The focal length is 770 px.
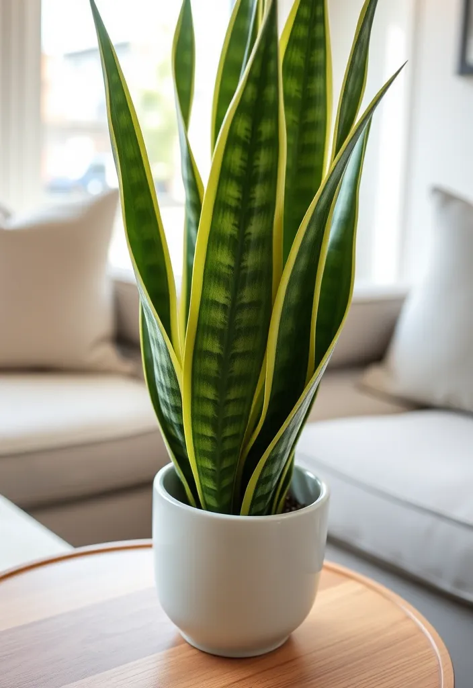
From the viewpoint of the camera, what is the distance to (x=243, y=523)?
627 mm

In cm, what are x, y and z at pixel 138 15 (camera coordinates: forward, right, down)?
(287, -37, -123)

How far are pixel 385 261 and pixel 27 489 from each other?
6.26 ft

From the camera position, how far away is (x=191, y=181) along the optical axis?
709 mm

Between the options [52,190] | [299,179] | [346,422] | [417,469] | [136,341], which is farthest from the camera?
[52,190]

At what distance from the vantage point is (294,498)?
766 mm

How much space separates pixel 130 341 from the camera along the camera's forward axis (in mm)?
2193

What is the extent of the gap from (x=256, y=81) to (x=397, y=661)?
0.51m

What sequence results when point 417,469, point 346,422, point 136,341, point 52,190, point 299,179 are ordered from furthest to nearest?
point 52,190, point 136,341, point 346,422, point 417,469, point 299,179

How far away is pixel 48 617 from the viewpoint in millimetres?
732

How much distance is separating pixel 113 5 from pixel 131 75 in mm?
249

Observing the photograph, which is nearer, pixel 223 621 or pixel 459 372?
pixel 223 621

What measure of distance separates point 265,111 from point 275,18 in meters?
0.07

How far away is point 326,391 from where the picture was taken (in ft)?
6.40

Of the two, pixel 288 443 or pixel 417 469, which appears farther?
pixel 417 469

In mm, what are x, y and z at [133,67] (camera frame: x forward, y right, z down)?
(2910, -391, -1047)

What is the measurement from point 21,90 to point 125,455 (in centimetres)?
152

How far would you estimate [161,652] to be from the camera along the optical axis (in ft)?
2.25

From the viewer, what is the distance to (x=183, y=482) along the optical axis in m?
0.71

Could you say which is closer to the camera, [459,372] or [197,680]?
[197,680]

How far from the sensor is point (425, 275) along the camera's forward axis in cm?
192

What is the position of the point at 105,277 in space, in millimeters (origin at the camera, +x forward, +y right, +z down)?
(2043, -347, -178)

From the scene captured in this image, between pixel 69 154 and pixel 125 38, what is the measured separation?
48cm
